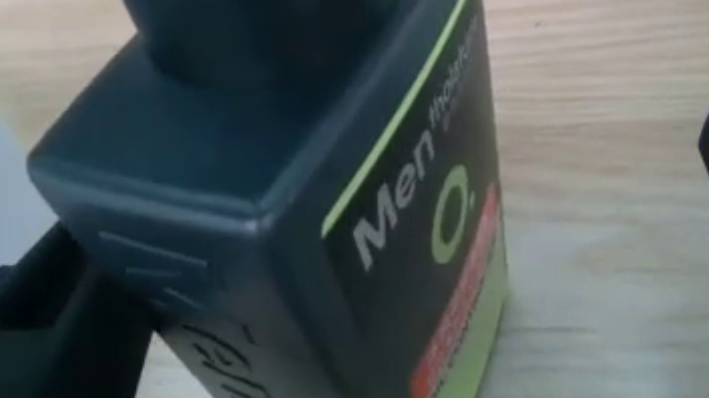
(1) From where this photo was taken, how far away is the surface at x=219, y=183, in centimeters?
Solution: 6.5
(2) Along the camera's viewing axis, how much farther is the surface at x=541, y=81 than the surface at x=282, y=113, in centimeters?
Solution: 13.6
(3) Which one is less deep in the scene, the surface at x=547, y=230 or the surface at x=521, y=53?
Solution: surface at x=547, y=230
(4) If I drew a straight line from the surface at x=541, y=81 to the surface at x=282, y=113, how long would it be, in centimeters?
Solution: 15.5
(5) For the surface at x=701, y=43 and the surface at x=617, y=252, which is farther from the camera?
Solution: surface at x=701, y=43
